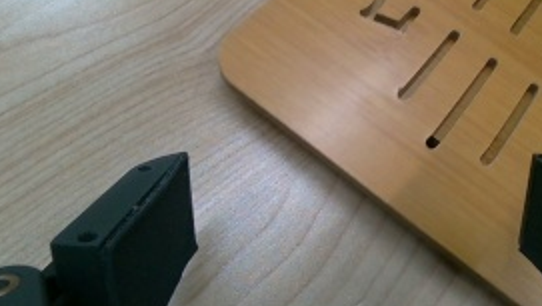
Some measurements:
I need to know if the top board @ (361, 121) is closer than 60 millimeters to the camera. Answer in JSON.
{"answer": false}
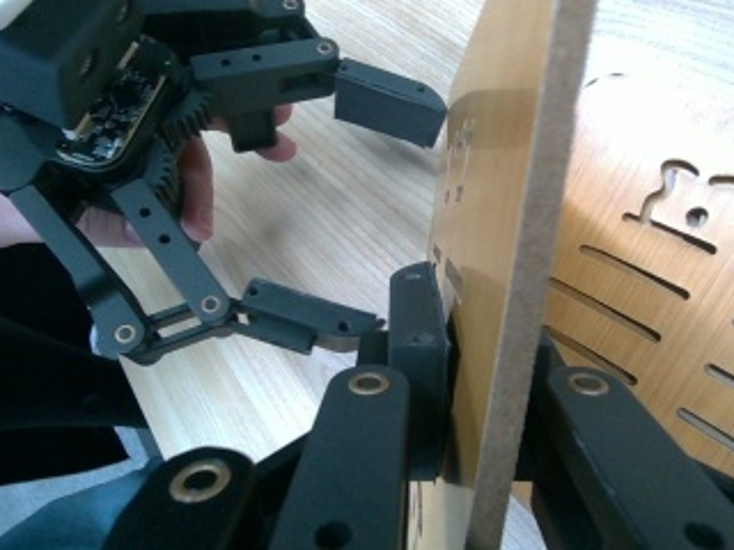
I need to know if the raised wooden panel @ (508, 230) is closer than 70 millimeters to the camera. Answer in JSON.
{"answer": true}
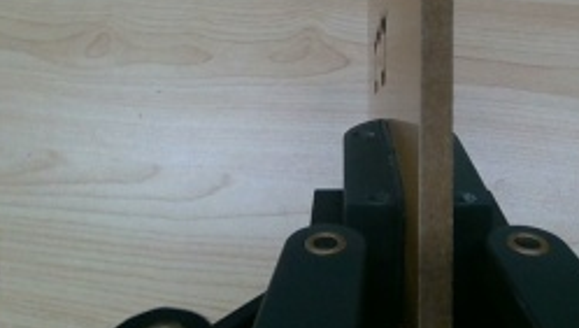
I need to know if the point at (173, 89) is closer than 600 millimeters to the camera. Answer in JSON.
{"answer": true}
